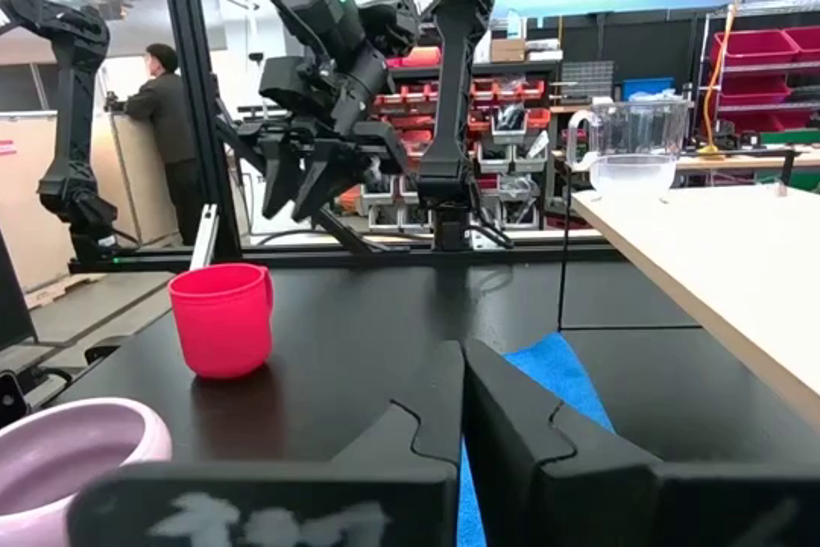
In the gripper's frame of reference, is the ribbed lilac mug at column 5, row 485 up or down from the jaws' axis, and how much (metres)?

0.109 m down

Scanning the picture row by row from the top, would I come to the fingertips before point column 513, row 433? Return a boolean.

true

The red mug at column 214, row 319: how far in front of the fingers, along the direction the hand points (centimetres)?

29.2 cm

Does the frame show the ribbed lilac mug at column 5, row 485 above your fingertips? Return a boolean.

false

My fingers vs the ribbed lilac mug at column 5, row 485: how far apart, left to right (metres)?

0.193 m left

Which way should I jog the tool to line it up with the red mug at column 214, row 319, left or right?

left

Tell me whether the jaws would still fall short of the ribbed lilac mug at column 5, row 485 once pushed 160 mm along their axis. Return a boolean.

false

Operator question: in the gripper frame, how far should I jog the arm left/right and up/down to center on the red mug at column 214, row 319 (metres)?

0.183 m left, 0.131 m down

